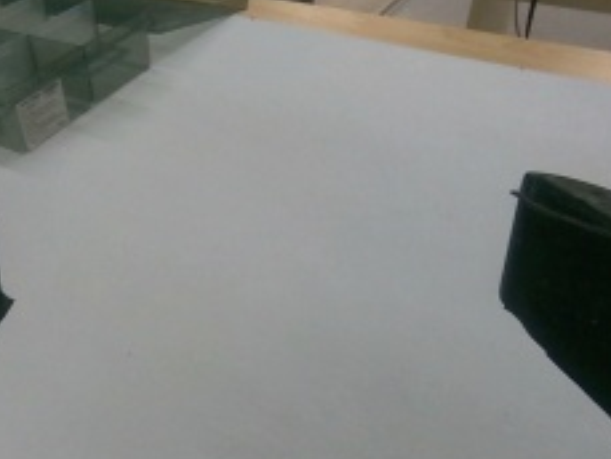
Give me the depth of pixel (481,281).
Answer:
Around 246 millimeters.
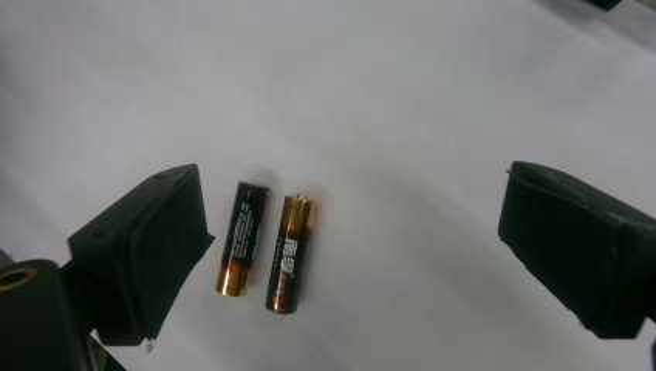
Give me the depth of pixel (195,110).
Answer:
Around 163 millimeters.
